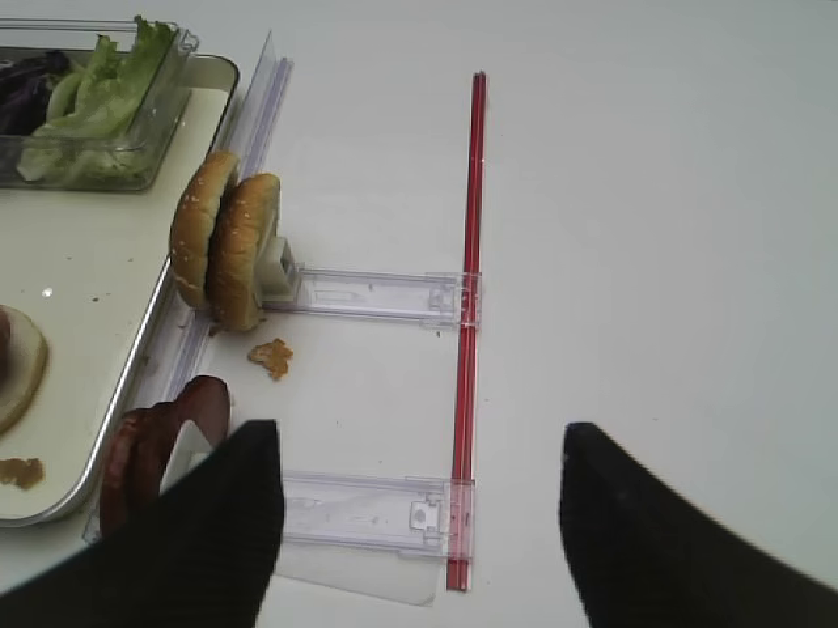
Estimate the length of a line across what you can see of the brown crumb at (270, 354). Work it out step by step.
Actual span: about 2.4 cm
Edge pixels: (260, 344), (287, 371)
Span in pixels = sqrt((287 - 260)^2 + (371 - 344)^2) = 38 px
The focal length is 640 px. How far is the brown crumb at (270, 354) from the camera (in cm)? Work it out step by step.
Depth = focal length * actual span / span in pixels = 640 * 2.4 / 38 = 40.4 cm
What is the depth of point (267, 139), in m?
0.485
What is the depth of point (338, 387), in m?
0.367
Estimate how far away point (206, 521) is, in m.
0.083
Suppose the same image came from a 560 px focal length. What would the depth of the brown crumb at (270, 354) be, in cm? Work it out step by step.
Depth = focal length * actual span / span in pixels = 560 * 2.4 / 38 = 35.4 cm
